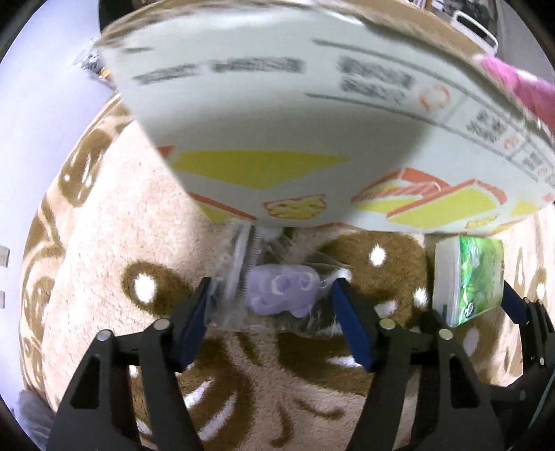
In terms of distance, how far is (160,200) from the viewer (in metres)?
0.145

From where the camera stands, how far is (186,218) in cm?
14.1

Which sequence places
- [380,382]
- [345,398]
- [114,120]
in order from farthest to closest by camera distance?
[114,120], [345,398], [380,382]

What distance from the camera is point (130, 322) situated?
0.119 m

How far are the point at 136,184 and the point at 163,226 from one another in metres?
0.050

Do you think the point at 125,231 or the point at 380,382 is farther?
the point at 125,231

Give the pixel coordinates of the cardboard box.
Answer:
(277,132)

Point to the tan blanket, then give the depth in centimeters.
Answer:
(114, 250), 13.4 centimeters

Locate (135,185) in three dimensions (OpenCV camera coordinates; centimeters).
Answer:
(-11.6, -3.4, 14.9)

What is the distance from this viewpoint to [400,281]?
0.126 m

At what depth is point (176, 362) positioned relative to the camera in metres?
0.060

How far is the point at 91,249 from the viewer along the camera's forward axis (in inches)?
5.26

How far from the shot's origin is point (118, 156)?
0.512ft

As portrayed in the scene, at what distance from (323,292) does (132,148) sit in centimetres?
20.1

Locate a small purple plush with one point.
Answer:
[283, 289]

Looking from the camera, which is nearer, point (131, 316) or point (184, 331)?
point (184, 331)

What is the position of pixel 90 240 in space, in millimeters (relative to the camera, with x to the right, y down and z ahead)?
(-161, 12, 135)

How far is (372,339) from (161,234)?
142 millimetres

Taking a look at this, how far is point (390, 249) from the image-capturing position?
13.2cm
